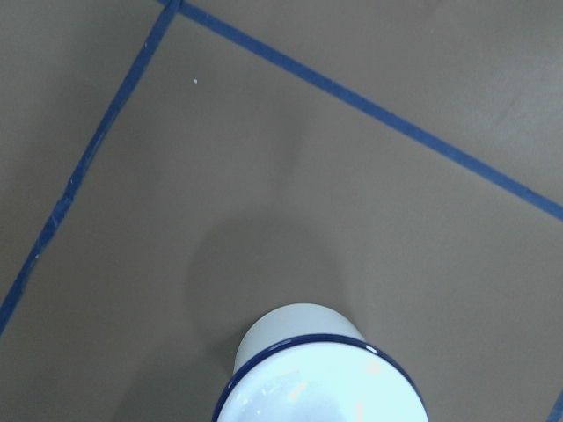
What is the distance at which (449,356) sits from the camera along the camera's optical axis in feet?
1.008

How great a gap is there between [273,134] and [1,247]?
0.693ft

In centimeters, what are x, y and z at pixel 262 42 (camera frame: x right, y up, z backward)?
(-1.4, 12.4, -29.8)

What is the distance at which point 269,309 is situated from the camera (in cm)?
30.0

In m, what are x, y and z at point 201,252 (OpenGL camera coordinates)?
(-0.059, -0.029, -0.298)

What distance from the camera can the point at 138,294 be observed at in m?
0.295

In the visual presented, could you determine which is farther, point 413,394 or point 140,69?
point 140,69

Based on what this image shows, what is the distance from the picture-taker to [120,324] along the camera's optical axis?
0.966ft

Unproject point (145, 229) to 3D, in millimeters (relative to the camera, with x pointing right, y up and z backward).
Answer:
(-98, -12, -296)

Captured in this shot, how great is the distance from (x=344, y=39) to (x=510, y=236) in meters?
0.194

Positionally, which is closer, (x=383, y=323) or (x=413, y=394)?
(x=413, y=394)

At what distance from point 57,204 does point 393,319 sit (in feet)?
0.850

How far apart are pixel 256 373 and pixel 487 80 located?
0.266 m

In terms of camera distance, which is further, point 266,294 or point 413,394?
point 266,294

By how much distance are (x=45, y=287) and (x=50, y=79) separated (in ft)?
0.491

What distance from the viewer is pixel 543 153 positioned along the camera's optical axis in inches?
12.15

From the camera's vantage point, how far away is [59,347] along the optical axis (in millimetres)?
292

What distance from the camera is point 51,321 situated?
0.292m

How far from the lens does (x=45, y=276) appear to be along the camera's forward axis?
0.292 metres

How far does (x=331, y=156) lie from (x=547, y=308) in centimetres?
20.2

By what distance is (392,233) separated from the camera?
0.997 ft
